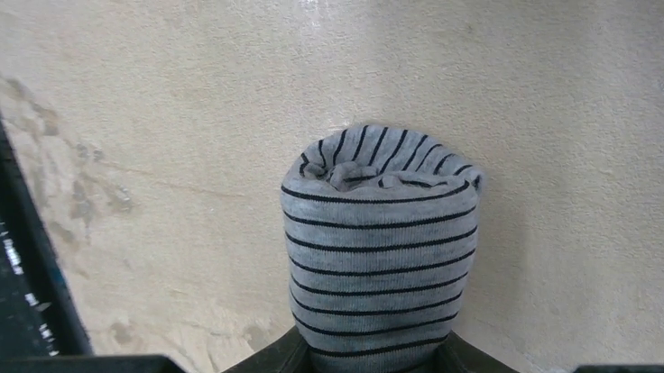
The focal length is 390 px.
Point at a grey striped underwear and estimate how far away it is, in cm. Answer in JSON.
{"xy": [380, 189], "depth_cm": 9.0}
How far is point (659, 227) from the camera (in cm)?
11.4
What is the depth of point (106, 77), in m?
0.15
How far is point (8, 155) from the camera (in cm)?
17.6
